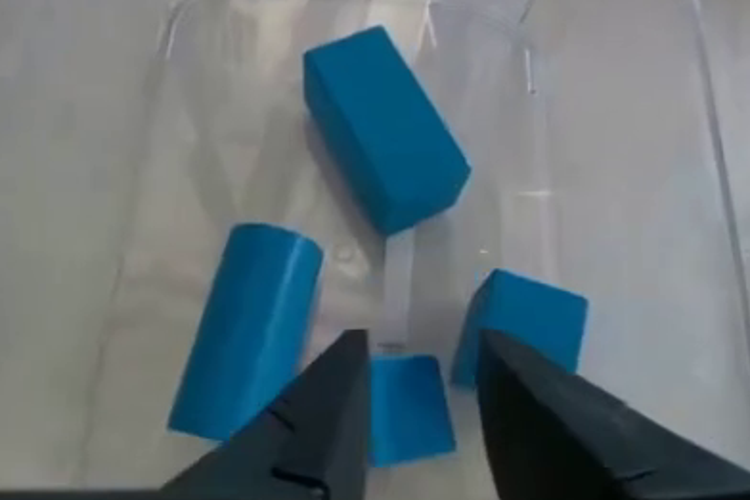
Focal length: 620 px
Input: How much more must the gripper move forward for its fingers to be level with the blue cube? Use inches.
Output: 2.1
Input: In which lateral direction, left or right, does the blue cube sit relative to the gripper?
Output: right
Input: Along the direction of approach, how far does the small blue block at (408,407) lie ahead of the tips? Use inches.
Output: 1.6
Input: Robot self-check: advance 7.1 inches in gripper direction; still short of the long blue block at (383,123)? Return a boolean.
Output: false
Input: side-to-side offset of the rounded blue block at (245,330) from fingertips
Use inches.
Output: 1.7 to the left
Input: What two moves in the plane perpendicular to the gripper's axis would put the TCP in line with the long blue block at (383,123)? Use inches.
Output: 0.4 to the left / 1.1 up
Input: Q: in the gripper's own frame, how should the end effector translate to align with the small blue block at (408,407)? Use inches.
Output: 0.1 to the left / 1.4 down
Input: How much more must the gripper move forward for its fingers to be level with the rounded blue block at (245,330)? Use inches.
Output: 1.7
